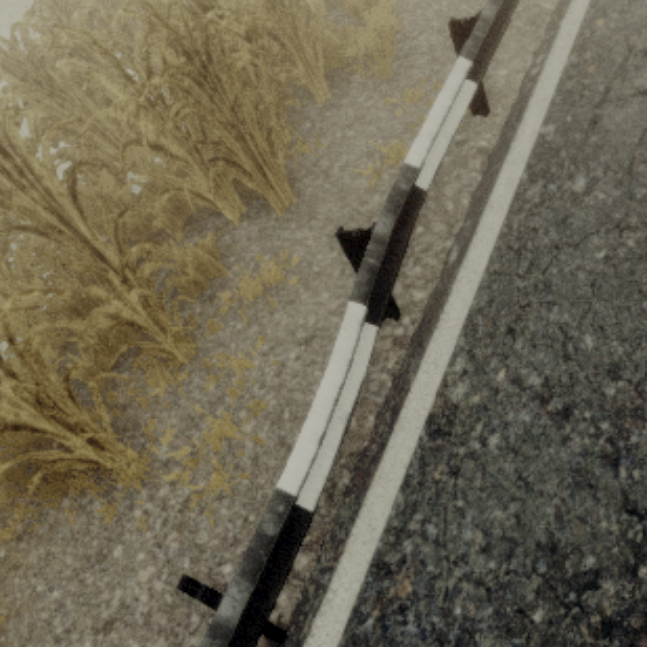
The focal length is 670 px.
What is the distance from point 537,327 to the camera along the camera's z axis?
389cm

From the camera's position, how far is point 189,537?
4.23 m

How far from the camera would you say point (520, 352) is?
12.6 feet

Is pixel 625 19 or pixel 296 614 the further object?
pixel 625 19

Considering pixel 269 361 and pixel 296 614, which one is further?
pixel 269 361

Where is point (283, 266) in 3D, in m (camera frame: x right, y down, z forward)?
(-0.30, -0.46, 5.13)

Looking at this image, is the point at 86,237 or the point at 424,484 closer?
the point at 424,484

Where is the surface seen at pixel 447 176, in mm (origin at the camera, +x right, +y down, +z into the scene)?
(960, -1151, 5034)

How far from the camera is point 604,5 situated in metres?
5.25

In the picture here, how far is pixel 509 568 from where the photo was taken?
328 centimetres

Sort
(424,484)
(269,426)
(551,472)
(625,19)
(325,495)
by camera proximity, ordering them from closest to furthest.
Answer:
(551,472)
(424,484)
(325,495)
(269,426)
(625,19)

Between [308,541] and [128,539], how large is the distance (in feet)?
3.97

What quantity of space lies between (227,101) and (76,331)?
2081 mm

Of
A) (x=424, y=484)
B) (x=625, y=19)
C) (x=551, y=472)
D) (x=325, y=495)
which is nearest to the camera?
(x=551, y=472)

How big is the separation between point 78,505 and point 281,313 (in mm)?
1813

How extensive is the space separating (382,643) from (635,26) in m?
4.68

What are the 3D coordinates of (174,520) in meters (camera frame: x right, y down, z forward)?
(-0.89, 1.15, 4.33)

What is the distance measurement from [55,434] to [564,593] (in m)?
2.89

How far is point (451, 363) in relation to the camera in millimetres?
4001

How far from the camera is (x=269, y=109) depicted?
5659 millimetres

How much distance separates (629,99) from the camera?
14.9ft

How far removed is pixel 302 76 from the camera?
19.0 feet

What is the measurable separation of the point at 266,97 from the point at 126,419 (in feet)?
8.99
